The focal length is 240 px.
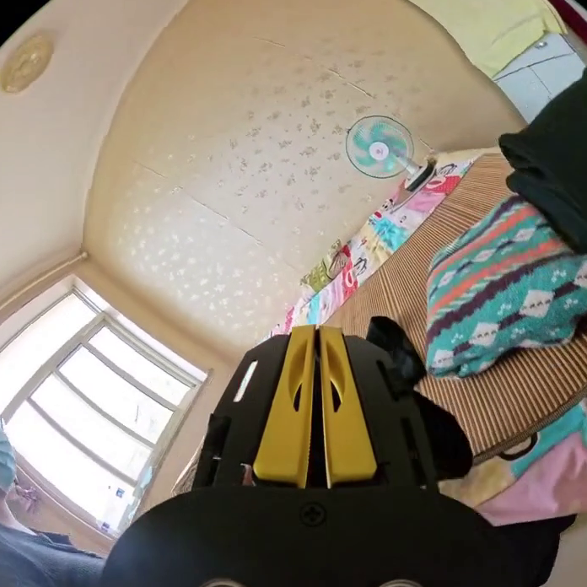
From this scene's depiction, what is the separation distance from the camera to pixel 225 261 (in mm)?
1757

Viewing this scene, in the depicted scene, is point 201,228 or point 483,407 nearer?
point 483,407

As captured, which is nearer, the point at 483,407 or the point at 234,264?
the point at 483,407

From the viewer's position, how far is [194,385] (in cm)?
198.9

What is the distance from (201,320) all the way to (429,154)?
2.12 metres

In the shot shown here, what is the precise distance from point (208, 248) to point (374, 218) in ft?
3.88

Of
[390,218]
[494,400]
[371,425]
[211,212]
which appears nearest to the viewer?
[371,425]

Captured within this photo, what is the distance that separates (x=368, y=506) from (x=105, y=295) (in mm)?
2636

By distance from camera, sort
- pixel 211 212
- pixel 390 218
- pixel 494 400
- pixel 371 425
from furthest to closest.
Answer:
pixel 211 212, pixel 390 218, pixel 494 400, pixel 371 425

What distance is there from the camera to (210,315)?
200.9 centimetres

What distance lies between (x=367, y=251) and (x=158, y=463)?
192.9 cm

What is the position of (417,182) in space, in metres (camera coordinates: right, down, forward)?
(0.599, -0.577, 1.035)

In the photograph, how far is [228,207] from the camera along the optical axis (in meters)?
1.57

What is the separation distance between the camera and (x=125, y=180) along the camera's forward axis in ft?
5.20

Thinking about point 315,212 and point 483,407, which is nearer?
point 483,407

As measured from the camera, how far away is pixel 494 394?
0.727ft

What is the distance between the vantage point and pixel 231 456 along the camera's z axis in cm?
5.6

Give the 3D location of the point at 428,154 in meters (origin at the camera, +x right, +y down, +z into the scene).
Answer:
(0.758, -0.843, 1.136)

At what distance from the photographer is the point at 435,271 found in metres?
0.39

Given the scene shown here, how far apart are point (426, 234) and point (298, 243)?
1.00 m

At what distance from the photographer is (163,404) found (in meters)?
1.75

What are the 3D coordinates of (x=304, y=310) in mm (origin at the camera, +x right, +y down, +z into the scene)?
(70, 105, 1454)

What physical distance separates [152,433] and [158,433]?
5.8 centimetres
